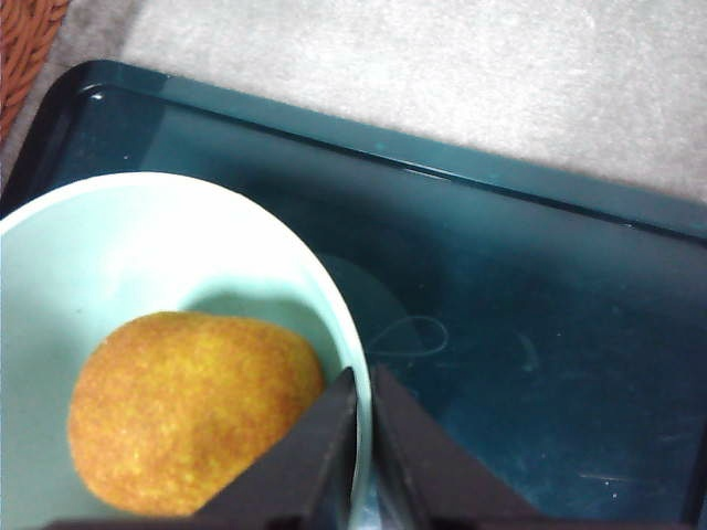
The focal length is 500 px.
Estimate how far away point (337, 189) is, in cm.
17.2
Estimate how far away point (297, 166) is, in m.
0.18
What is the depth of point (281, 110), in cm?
17.8
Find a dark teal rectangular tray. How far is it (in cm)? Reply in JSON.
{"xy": [531, 297], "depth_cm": 15.3}
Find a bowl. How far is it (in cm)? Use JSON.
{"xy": [106, 251], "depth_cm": 14.2}
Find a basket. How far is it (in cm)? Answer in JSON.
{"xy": [30, 22], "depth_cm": 19.4}
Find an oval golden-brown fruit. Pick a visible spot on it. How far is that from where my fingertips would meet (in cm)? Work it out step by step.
Where the fingertips would meet: pixel (366, 383), depth ~ 12.3 cm
Oval golden-brown fruit: pixel (185, 396), depth ~ 12.0 cm
Ahead = object depth - fingertip depth = 12.0 - 12.3 = -0.3 cm
Right of the fingertips ~ -4.3 cm
Down from the fingertips ~ 0.2 cm
Total distance = sqrt(ahead**2 + right**2 + down**2) = sqrt((-0.3)**2 + (-4.3)**2 + 0.2**2) = 4.3 cm
